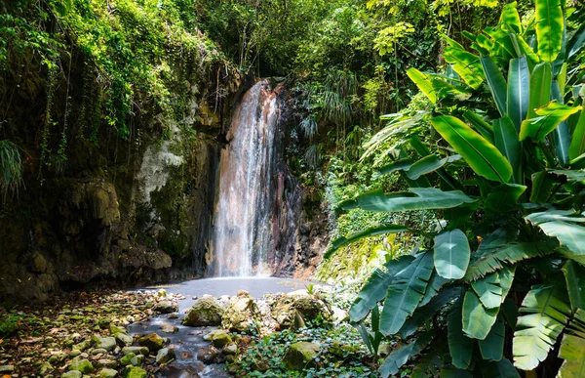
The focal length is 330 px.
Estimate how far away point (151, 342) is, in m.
3.697
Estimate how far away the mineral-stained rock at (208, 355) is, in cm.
350.0
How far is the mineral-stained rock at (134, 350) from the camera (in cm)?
347.7
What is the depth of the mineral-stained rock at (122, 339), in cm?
373.3
